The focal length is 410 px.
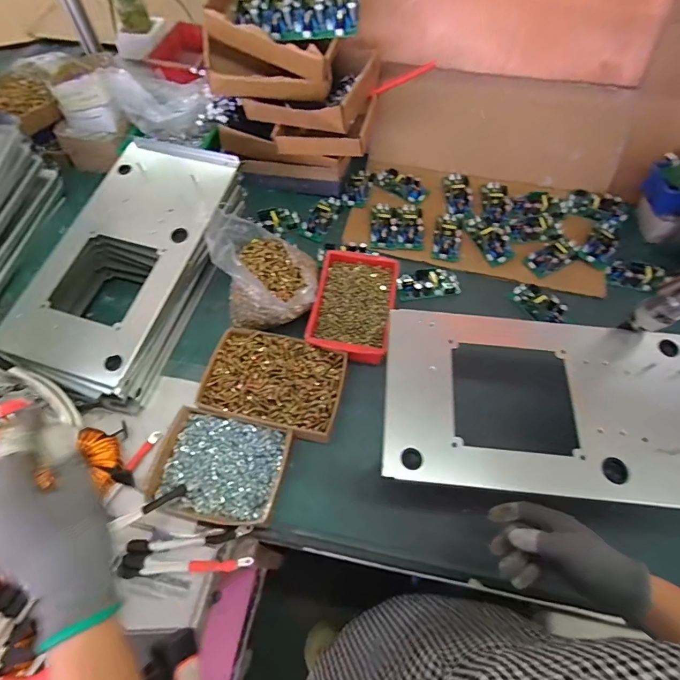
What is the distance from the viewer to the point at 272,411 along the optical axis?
61.3cm

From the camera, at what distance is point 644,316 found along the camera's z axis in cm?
53.1

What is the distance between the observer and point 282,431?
60.7 centimetres

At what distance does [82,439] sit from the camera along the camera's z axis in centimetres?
58.5

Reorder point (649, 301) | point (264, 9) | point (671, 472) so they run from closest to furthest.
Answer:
point (671, 472) < point (649, 301) < point (264, 9)

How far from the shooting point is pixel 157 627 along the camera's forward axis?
0.512 meters

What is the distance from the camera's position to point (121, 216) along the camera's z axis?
73.5 cm

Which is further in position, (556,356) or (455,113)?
(455,113)

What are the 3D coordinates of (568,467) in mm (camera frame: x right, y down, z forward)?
(263, 146, 470)

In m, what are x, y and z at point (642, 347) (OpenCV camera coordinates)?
(0.416, 0.010, 0.565)

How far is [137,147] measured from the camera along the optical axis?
771 mm

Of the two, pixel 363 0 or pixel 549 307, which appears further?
pixel 363 0

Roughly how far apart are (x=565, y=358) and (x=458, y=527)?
0.267 meters

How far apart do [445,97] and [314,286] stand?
64.4cm

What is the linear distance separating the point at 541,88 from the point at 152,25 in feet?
3.063

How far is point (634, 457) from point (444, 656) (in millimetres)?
307

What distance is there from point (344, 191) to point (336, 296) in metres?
0.290

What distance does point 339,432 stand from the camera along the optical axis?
62.7 centimetres

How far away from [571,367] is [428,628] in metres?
0.369

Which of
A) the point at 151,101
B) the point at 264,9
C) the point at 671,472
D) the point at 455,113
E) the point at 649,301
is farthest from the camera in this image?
the point at 455,113

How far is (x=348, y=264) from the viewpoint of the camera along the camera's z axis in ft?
2.433

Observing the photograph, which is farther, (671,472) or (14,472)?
(671,472)

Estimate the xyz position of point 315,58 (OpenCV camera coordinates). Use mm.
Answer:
(-41, -465, 676)
